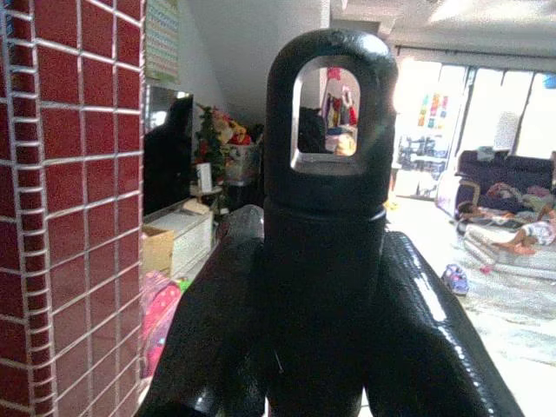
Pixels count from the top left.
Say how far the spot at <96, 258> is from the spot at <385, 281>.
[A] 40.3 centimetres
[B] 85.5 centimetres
[A]
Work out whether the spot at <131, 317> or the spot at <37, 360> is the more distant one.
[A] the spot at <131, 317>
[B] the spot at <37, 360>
[A]
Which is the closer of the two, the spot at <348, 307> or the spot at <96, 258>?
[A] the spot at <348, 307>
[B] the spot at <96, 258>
[A]
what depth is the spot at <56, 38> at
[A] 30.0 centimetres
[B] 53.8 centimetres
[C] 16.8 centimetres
[A]
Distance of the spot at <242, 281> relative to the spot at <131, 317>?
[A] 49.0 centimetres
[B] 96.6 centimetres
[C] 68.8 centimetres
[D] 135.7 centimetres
[A]
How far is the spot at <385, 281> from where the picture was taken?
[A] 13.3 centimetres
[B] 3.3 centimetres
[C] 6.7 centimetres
[C]
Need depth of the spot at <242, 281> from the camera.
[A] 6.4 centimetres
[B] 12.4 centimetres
[A]
